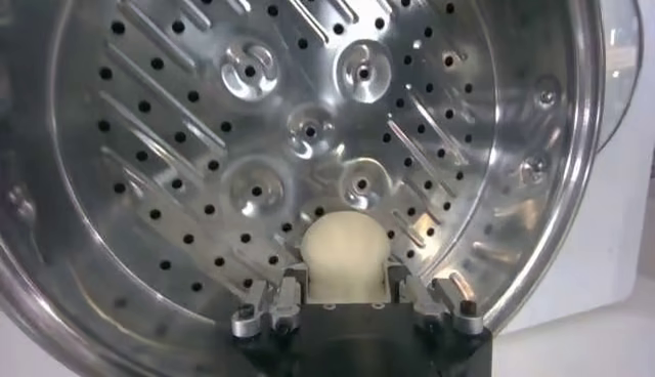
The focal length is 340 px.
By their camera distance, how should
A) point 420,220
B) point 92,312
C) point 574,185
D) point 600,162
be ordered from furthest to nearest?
point 600,162, point 420,220, point 574,185, point 92,312

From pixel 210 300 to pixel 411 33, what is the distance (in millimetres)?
219

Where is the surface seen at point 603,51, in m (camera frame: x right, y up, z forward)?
(0.141, 0.073, 0.175)

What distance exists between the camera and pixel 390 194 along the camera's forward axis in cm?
24.2

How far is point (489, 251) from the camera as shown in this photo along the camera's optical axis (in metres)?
0.23

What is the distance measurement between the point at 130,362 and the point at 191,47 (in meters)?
0.16

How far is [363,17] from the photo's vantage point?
209 millimetres

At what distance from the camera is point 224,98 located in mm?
200

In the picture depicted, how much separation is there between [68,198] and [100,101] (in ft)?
0.17

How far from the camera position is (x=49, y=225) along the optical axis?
0.16 meters

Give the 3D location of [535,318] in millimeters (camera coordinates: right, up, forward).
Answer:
(280, -171, 460)

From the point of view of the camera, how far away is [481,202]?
252 millimetres

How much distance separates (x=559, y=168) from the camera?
0.658ft

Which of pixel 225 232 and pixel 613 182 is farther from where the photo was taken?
pixel 613 182

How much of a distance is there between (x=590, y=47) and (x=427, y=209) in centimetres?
13.3

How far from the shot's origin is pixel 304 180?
22.5 cm

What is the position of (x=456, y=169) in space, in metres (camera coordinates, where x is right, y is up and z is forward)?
(0.093, 0.017, 0.251)

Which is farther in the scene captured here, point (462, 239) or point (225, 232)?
point (462, 239)

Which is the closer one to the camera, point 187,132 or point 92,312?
point 92,312

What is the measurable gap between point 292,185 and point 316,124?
1.69 inches

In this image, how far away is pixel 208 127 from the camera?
202 mm

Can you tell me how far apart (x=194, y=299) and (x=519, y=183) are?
0.23 metres

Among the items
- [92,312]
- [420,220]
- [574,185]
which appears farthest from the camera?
[420,220]
